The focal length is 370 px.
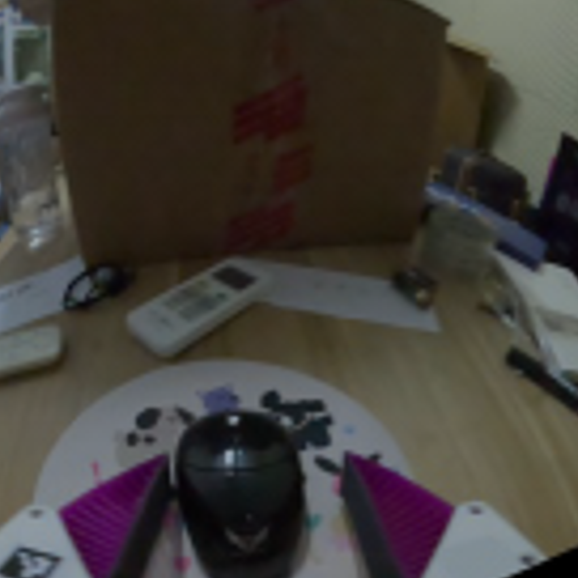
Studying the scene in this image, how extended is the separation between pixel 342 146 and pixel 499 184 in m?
1.597

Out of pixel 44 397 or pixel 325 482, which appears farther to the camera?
pixel 44 397

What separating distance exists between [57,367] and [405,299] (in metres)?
0.339

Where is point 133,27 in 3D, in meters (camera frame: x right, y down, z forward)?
(-0.126, -0.236, 0.245)

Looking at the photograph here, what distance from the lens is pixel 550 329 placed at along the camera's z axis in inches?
13.22

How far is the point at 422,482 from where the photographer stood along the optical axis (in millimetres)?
207

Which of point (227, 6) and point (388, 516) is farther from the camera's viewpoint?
point (227, 6)

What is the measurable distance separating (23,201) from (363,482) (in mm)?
487

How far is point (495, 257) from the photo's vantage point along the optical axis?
1.532 feet

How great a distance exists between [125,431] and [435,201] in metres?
0.568

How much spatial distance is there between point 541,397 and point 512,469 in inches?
3.93

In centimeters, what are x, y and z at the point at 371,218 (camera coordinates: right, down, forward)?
(10.5, -8.8, 45.3)

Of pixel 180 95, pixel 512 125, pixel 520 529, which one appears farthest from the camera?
pixel 512 125

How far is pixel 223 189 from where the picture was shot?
367mm

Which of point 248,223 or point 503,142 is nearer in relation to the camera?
point 248,223

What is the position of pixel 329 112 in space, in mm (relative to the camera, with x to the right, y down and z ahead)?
(45, -182, 353)

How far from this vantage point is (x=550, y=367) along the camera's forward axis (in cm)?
29.2

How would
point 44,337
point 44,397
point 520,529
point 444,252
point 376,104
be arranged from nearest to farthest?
1. point 520,529
2. point 44,397
3. point 44,337
4. point 376,104
5. point 444,252

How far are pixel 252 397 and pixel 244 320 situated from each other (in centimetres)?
9.0

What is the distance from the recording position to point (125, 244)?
366 millimetres

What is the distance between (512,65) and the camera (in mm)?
1547

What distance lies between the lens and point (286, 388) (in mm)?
262

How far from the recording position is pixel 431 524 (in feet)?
0.301
